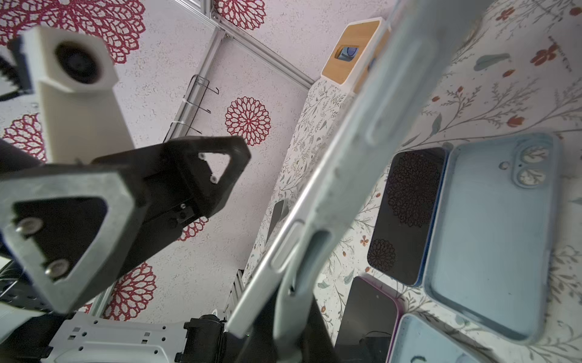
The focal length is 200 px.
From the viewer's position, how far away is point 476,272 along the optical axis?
172mm

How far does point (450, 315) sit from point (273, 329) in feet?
0.65

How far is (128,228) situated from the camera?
3.40 inches

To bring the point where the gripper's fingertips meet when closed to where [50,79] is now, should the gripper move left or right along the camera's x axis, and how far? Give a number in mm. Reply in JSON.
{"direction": "left", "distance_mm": 126}

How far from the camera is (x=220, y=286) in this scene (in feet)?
2.44

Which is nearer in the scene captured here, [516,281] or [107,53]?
[107,53]

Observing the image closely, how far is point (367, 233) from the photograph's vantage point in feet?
0.96

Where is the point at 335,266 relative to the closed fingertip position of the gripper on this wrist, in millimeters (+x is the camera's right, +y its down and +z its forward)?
(73, 81, 229)

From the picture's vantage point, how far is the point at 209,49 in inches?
27.08

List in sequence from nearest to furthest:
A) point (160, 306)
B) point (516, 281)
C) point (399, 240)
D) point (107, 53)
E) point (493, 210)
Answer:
point (107, 53) → point (516, 281) → point (493, 210) → point (399, 240) → point (160, 306)

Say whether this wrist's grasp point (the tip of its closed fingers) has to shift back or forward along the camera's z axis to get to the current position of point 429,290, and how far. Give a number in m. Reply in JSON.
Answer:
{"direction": "forward", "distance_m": 0.101}

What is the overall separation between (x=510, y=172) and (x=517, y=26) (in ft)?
0.51

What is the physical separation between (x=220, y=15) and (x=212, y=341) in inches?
34.17

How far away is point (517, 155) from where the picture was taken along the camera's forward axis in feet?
0.58

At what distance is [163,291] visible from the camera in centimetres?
67.4

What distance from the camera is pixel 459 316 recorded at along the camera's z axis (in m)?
0.17

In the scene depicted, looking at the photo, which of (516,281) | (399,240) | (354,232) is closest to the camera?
(516,281)

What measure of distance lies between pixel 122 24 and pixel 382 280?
907 mm

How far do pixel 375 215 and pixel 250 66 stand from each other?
2.311 ft

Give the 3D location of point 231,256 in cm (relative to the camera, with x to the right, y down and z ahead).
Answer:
(-21.2, 27.6, 75.8)

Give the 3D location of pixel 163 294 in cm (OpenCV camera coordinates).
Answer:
(-41.6, 36.2, 67.5)

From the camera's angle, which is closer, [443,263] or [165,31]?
[443,263]

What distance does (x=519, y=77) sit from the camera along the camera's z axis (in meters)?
0.20

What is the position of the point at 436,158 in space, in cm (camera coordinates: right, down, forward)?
(16.9, -2.1, 23.2)

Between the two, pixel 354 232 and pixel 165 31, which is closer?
pixel 354 232

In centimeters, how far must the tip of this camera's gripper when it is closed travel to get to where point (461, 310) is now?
17.4

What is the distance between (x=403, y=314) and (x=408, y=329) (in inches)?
0.51
